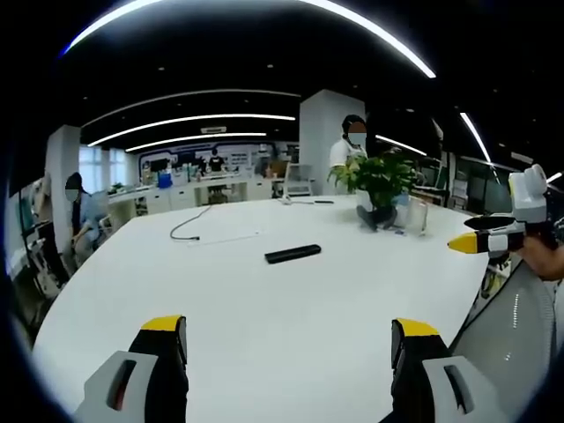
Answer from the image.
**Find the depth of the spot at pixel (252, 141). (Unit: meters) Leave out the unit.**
4.16

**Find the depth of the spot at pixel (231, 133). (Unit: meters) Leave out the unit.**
3.93

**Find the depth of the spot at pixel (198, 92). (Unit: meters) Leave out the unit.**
2.51

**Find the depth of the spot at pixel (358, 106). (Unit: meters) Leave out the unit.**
2.84

